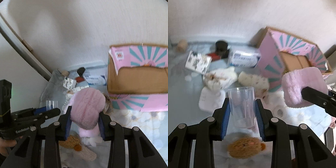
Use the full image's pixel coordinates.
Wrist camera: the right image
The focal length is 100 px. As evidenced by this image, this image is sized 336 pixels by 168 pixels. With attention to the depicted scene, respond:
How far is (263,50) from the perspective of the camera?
0.316 metres

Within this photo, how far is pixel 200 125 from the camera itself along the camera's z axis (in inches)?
2.70

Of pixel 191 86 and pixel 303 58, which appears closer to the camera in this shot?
pixel 191 86

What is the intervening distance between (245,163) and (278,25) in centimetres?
42.4

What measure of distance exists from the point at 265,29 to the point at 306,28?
0.184m

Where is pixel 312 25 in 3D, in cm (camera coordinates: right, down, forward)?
(25.9, -23.3, 29.6)

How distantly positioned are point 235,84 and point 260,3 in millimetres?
243

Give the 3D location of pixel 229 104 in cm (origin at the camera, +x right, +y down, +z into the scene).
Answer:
(-2.7, 2.5, 11.3)

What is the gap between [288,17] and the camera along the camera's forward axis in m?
0.260

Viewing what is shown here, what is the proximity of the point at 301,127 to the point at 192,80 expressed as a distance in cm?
25.4

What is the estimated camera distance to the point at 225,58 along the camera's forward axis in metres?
0.286

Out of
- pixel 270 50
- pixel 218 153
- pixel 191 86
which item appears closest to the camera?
pixel 218 153

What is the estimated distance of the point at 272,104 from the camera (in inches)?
10.83

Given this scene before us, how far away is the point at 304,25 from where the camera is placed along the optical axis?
0.974ft

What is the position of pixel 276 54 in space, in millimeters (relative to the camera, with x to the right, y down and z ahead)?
(68, -81, 257)

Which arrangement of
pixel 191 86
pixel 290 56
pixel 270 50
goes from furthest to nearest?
1. pixel 290 56
2. pixel 270 50
3. pixel 191 86

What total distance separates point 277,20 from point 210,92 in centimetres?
30.2

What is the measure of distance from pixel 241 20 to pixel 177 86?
0.864 feet

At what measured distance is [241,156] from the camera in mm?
156

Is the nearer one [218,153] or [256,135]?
[218,153]

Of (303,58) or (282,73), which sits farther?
(303,58)

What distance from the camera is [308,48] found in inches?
16.06

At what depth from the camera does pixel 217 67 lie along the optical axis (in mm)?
265
